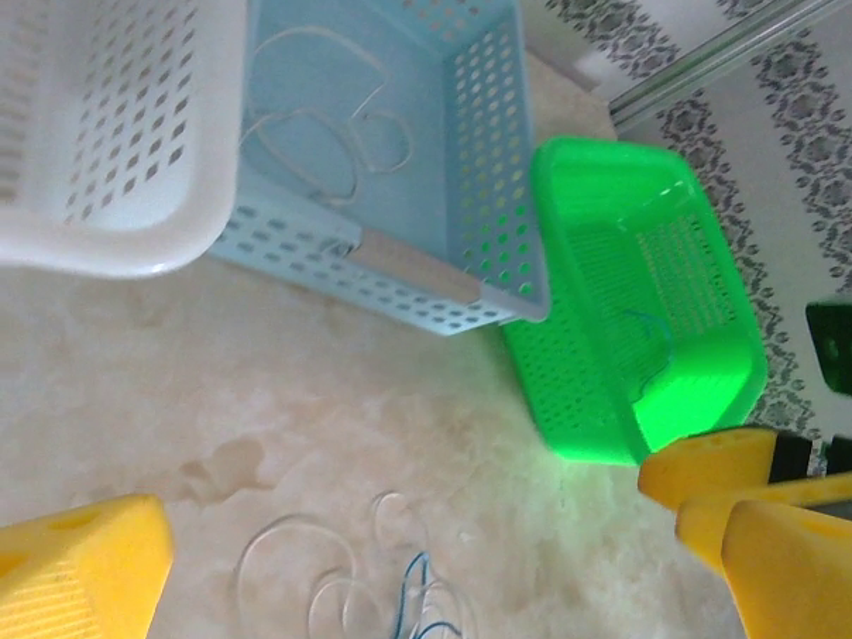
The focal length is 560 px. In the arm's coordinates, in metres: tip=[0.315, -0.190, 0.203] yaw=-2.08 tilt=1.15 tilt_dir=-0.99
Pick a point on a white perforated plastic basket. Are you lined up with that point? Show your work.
White perforated plastic basket: at (123, 71)
Spot straight below the gripper: (92, 571)
Offset right in the image ≈ -0.057 m, after correcting for the viewing angle (in raw pixels, the point is right of the landing spot)
Offset up in the image ≈ 0.182 m
Image right, in the arm's axes = (cos(yaw), sin(yaw)) = (cos(-2.08), sin(-2.08)) = (-0.487, -0.873)
Image up, in the arm's axes = (-sin(yaw), cos(yaw)) = (0.873, -0.487)
Move = offset right × image right + offset up × image up = -0.057 × (-0.487, -0.873) + 0.182 × (0.873, -0.487) = (0.187, -0.039) m
Goal = tip + move = (0.315, -0.190) + (0.187, -0.039) = (0.502, -0.229) m
Length of the move = √(0.187² + (-0.039)²) = 0.191 m
Lined up (within 0.02 m)? 0.191 ≥ 0.02, so no
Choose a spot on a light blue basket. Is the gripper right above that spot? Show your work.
Light blue basket: at (387, 145)
Spot straight below the gripper: (92, 571)
Offset right in the image ≈ 0.110 m
Offset up in the image ≈ 0.291 m
Image right, in the arm's axes = (cos(yaw), sin(yaw)) = (cos(-2.08), sin(-2.08)) = (-0.487, -0.873)
Image up, in the arm's axes = (-sin(yaw), cos(yaw)) = (0.873, -0.487)
Move = offset right × image right + offset up × image up = 0.110 × (-0.487, -0.873) + 0.291 × (0.873, -0.487) = (0.200, -0.238) m
Goal = tip + move = (0.315, -0.190) + (0.200, -0.238) = (0.515, -0.428) m
Length of the move = √(0.200² + (-0.238)²) = 0.311 m
Lined up (within 0.02 m)? 0.311 ≥ 0.02, so no
